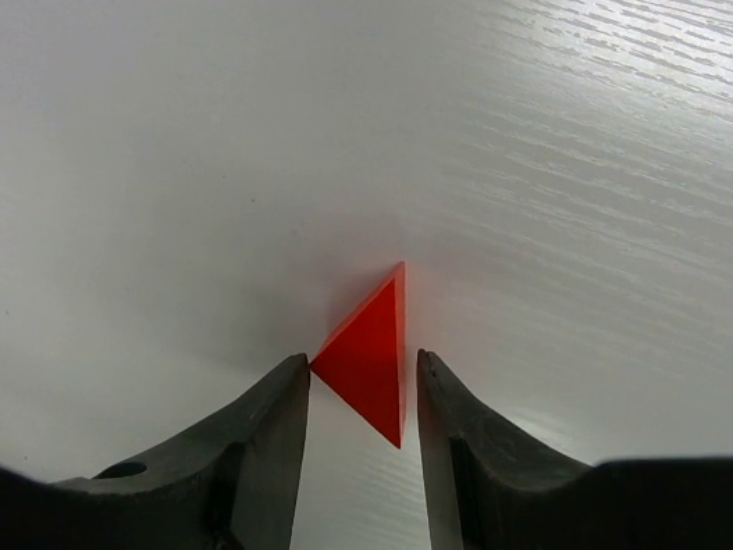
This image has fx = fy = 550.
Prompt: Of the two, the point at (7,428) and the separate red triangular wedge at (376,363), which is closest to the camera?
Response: The separate red triangular wedge at (376,363) sits closer.

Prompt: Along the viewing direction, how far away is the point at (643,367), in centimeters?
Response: 16.0 cm from the camera.

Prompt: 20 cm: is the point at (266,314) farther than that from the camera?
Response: No.

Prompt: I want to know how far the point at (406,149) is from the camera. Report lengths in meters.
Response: The depth is 0.158 m.

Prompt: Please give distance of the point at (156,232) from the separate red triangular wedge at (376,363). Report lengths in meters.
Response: Estimated: 0.082 m.

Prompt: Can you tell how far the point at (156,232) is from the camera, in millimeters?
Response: It's 173 mm away.

